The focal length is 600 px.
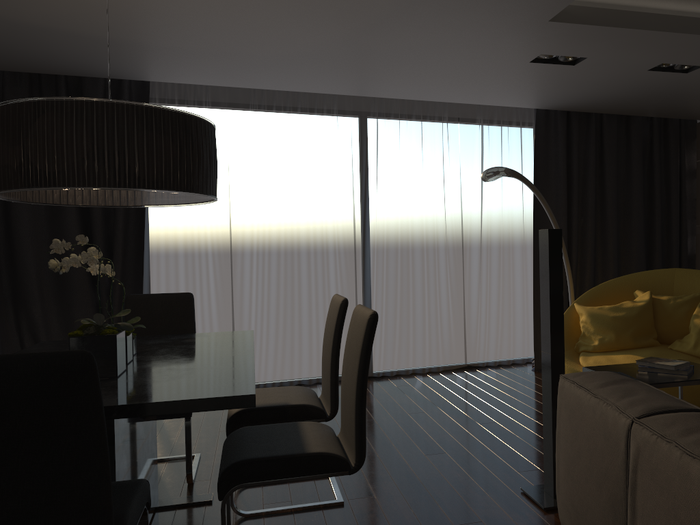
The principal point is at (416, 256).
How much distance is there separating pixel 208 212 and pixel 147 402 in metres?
3.61

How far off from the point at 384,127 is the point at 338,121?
1.42 ft

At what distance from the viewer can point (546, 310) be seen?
2819 mm

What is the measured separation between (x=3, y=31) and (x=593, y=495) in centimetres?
392

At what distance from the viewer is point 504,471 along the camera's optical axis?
126 inches

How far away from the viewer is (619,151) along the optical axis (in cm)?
626

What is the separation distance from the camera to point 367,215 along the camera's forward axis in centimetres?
562

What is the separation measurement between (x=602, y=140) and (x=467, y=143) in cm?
139

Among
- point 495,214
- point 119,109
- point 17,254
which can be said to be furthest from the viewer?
point 495,214

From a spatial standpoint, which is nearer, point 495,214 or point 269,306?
point 269,306

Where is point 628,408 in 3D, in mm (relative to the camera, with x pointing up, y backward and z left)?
(-487, -1928, -681)

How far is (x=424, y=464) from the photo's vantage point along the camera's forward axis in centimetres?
332

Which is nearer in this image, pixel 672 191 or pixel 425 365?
pixel 425 365

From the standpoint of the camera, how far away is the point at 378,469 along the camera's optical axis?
327cm

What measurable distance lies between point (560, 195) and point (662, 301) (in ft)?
5.79

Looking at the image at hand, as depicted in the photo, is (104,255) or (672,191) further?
(672,191)

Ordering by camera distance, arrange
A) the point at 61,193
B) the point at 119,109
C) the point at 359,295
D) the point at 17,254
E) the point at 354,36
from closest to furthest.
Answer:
the point at 119,109
the point at 61,193
the point at 354,36
the point at 17,254
the point at 359,295

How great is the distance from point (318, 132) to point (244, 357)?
3.34 m

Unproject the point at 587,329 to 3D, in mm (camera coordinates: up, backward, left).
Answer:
(-546, -4481, -1277)

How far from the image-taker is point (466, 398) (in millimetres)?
4782

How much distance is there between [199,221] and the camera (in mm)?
5087

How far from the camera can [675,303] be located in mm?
4361

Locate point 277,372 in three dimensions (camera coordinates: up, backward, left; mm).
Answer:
(-1022, -5281, 1221)
